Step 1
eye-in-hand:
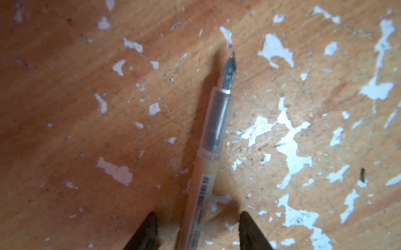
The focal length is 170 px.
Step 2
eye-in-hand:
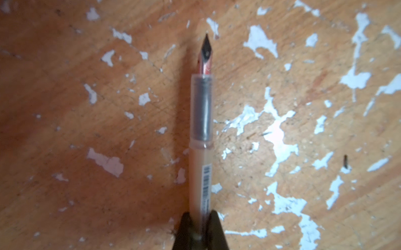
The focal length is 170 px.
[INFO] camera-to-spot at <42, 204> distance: 3.5 inches
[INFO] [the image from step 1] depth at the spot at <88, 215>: 3.6 inches
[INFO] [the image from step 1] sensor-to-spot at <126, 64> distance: 3.0 inches
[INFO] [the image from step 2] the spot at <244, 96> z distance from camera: 3.5 inches
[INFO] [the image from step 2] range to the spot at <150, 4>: 2.9 inches
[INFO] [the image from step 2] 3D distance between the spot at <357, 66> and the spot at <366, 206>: 3.6 inches
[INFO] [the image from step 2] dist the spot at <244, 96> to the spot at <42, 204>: 4.7 inches
